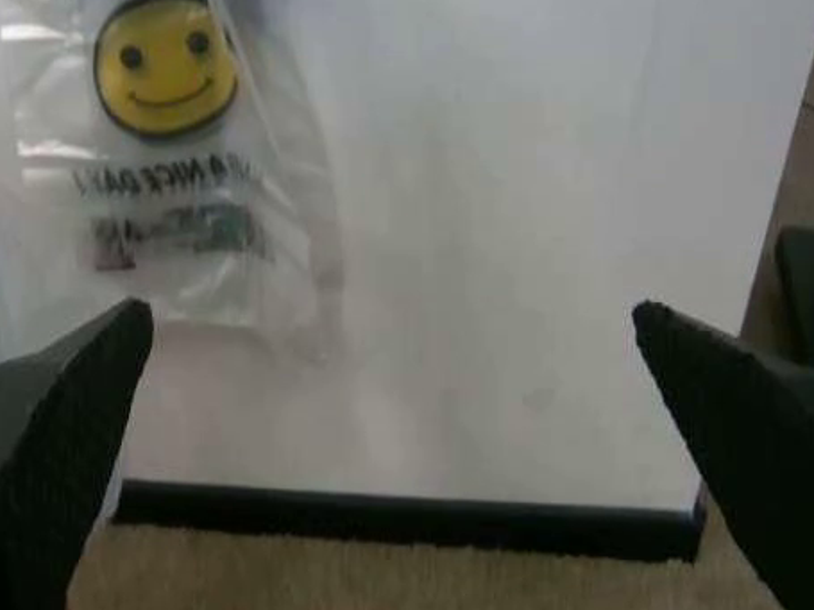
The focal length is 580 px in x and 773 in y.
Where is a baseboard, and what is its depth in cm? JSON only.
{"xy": [616, 533], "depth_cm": 69.4}
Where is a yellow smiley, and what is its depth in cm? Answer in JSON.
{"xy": [163, 59], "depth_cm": 52.1}
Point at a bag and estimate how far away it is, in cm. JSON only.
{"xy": [163, 122], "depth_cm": 54.4}
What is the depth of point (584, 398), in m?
0.64
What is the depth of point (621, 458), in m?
0.67
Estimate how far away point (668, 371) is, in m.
0.11
